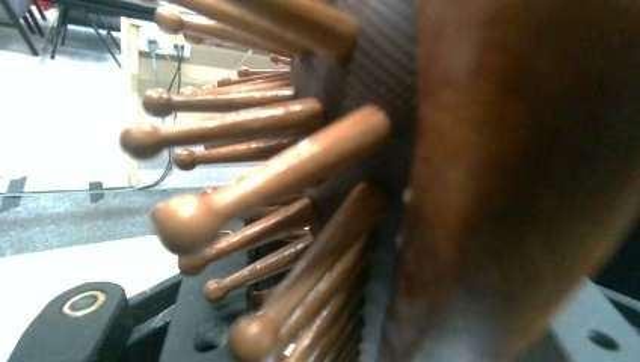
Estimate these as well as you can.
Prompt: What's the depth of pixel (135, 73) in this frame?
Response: 1.23 metres

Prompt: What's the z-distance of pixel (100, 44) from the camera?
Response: 2.98 metres

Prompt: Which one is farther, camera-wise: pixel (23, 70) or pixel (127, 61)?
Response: pixel (23, 70)

